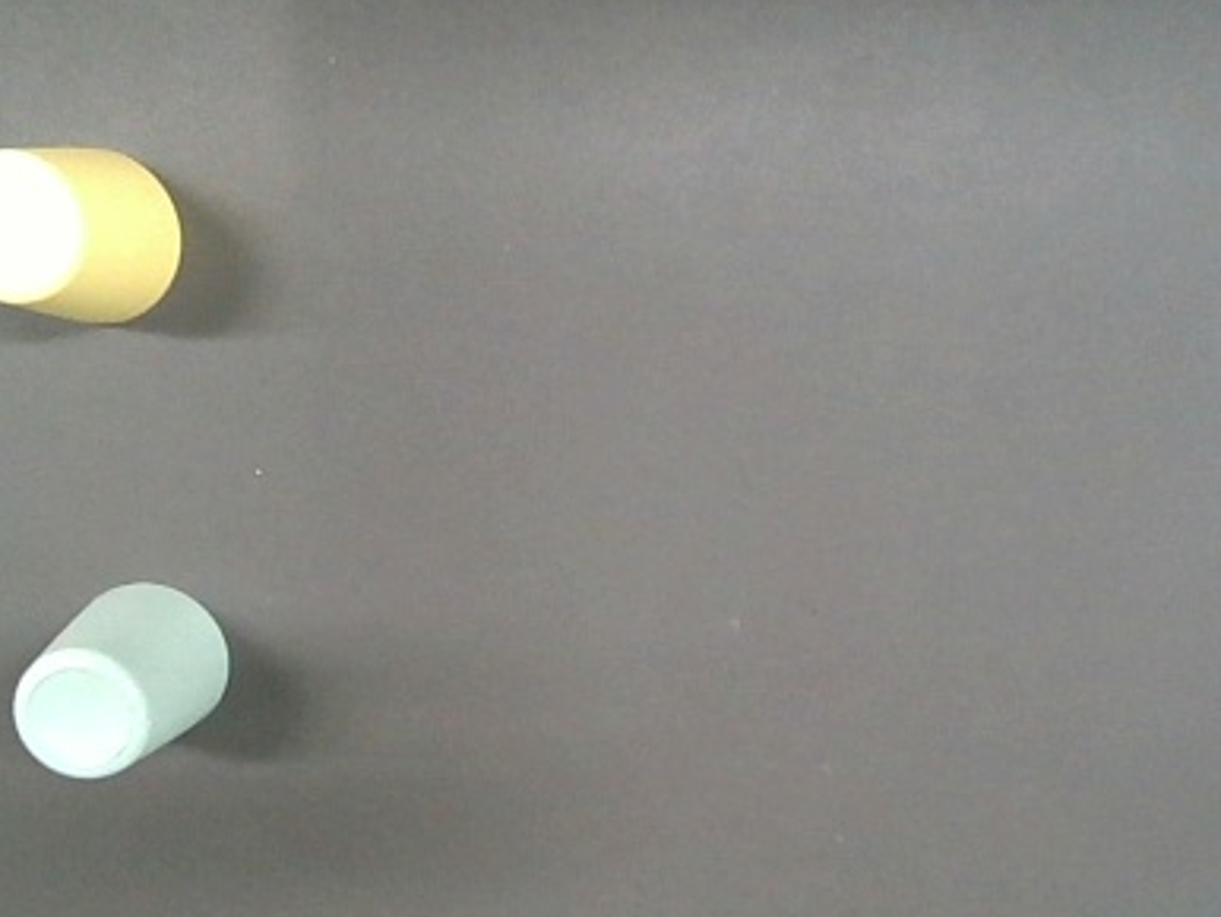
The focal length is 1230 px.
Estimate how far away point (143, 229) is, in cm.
51.0
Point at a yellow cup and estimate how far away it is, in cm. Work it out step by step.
Pixel: (52, 232)
Edges: (58, 150), (58, 314)
Span in the image = 314 − 150 = 164 px
Physical span ≈ 6.3 cm
Distance from the camera = focal length × physical span / span in the image = 1230 × 6.3 / 164 = 47.2 cm
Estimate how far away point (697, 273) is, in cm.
54.7
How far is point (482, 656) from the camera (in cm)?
58.5
